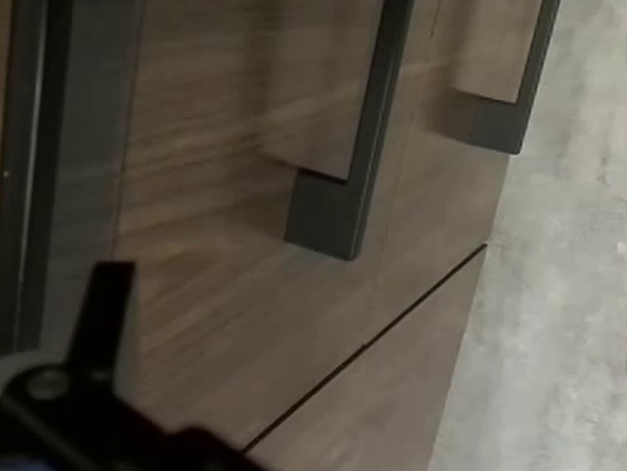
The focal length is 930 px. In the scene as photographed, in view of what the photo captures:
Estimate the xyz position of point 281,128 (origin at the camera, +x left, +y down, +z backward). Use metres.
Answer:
(0.014, -0.045, -0.388)

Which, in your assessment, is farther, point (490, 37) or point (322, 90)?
point (490, 37)

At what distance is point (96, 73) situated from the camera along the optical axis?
0.259m

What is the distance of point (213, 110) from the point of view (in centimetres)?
33.2

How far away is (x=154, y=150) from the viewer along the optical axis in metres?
0.302

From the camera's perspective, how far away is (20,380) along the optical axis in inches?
4.43

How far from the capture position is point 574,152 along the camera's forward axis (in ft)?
2.979

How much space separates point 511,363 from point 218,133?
2.342 ft

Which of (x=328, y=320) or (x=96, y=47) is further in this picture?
(x=328, y=320)

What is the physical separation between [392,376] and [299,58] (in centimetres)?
36.8

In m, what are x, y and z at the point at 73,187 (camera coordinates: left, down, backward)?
(0.070, -0.014, -0.265)

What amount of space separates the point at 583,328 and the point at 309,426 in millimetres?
476

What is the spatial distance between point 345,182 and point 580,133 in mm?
545

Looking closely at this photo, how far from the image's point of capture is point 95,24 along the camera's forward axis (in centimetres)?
25.2

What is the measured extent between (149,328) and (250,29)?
116 millimetres

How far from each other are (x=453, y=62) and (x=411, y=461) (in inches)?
16.46

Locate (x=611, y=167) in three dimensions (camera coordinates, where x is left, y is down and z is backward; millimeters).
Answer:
(-274, -64, -896)

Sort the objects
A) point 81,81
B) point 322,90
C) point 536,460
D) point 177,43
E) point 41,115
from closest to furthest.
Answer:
1. point 41,115
2. point 81,81
3. point 177,43
4. point 322,90
5. point 536,460

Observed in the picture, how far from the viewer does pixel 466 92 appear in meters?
0.640

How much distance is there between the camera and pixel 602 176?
90.2cm

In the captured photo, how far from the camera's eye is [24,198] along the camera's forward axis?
0.636 ft

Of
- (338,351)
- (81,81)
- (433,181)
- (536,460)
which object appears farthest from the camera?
(536,460)

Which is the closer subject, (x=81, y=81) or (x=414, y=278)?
(x=81, y=81)
